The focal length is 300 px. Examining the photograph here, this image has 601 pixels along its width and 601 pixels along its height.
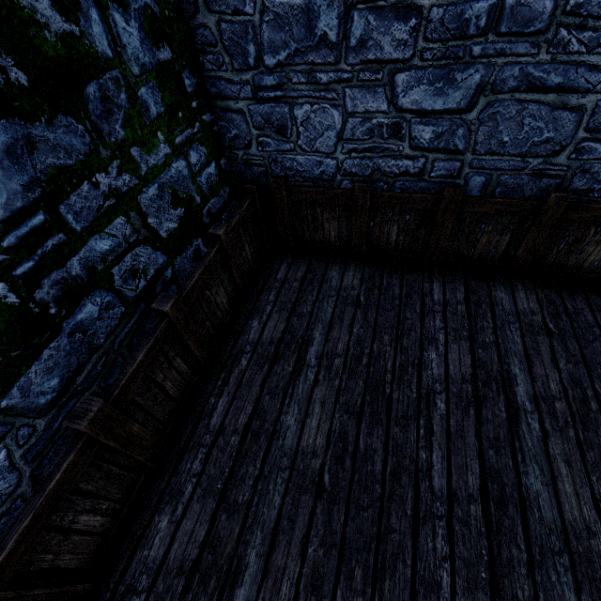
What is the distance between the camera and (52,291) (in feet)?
6.27

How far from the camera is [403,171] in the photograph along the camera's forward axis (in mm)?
3162

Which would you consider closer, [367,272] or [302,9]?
[302,9]

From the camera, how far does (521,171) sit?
2863mm

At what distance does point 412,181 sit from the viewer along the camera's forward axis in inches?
127

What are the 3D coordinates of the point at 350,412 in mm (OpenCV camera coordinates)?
(471, 1052, 2816)

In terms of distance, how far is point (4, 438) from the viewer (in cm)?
177

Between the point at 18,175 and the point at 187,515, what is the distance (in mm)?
2609

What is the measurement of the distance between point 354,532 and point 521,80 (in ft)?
12.3

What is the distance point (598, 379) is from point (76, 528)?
441 centimetres

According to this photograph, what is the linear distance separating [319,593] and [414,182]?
3632mm

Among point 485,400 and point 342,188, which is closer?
point 485,400

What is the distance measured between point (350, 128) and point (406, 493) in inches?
130

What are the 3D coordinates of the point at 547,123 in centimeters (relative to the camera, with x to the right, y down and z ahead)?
(209, -150, 254)

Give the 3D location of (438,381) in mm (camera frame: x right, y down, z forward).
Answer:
(1342, 792, 2932)

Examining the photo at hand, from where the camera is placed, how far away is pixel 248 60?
9.17ft

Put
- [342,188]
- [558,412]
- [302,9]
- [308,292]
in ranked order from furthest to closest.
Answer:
1. [308,292]
2. [342,188]
3. [558,412]
4. [302,9]

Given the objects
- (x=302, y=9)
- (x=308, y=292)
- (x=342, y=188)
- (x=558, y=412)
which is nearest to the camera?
(x=302, y=9)

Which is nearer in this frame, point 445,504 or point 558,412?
point 445,504

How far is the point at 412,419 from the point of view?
8.95ft

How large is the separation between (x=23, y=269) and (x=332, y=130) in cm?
280

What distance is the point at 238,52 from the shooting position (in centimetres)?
277

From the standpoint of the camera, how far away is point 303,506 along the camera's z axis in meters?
2.38
